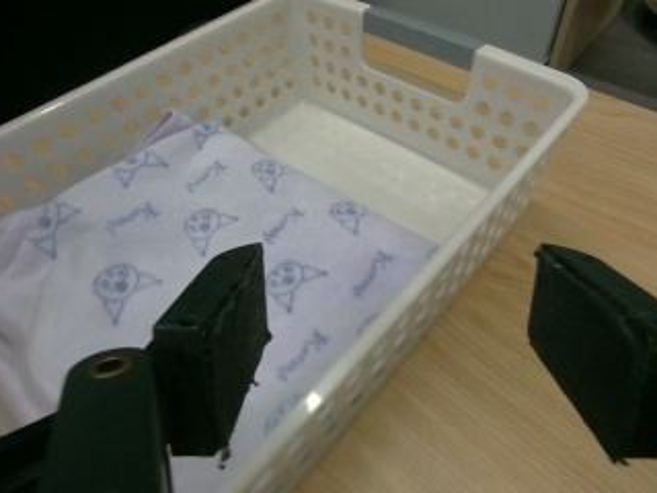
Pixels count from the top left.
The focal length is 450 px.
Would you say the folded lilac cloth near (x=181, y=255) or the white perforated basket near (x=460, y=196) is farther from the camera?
the white perforated basket
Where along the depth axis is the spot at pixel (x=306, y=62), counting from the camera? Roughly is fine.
320 millimetres
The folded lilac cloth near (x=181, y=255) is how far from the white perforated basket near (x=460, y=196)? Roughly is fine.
164 millimetres
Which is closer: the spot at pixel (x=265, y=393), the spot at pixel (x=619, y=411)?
the spot at pixel (x=619, y=411)
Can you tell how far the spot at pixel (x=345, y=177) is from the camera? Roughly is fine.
290 millimetres
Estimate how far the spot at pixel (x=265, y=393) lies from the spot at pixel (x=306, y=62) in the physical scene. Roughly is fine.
234 millimetres
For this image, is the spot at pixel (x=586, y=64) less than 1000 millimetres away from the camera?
no
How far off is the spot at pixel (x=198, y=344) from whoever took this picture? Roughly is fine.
66 millimetres
